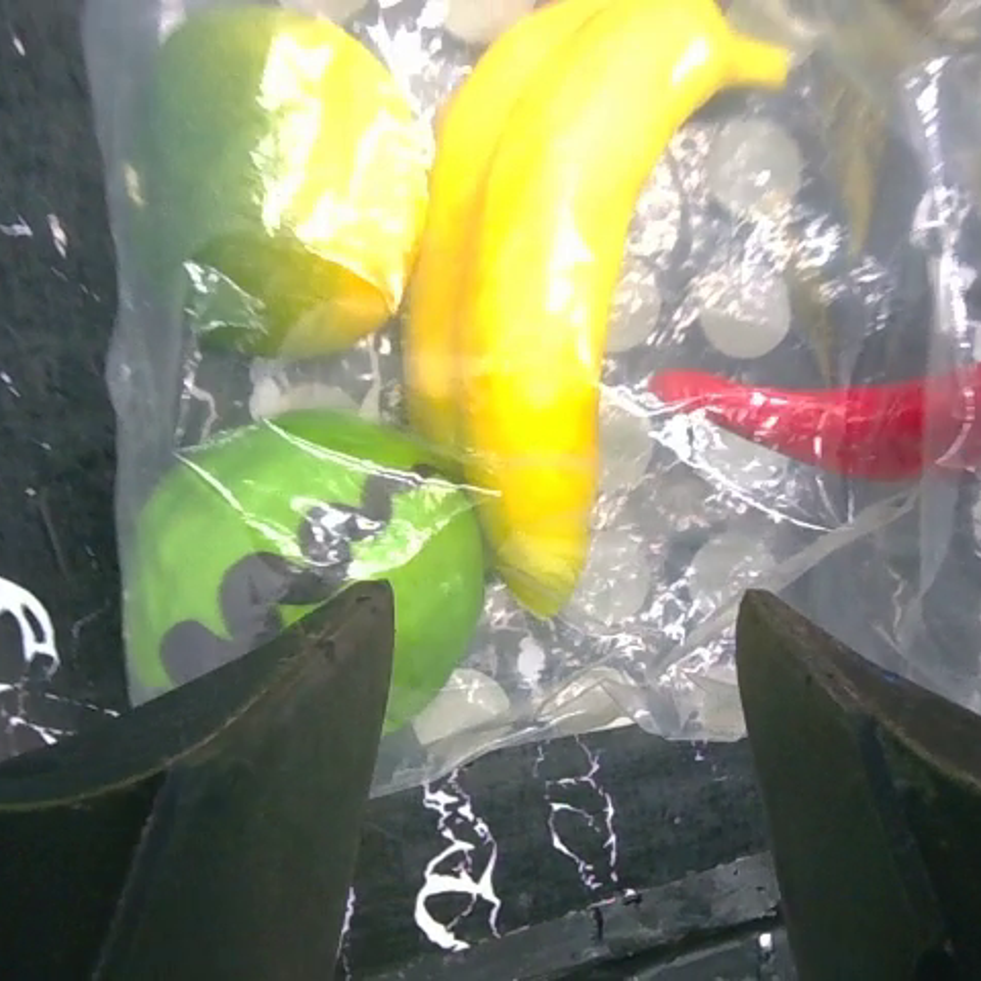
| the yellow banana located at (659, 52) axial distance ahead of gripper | 0.120 metres |
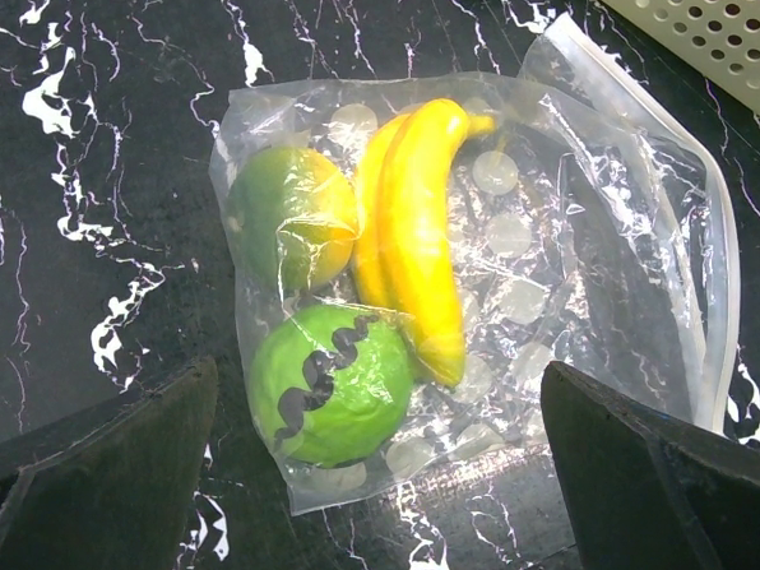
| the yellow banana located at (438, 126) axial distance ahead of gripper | 0.172 metres |
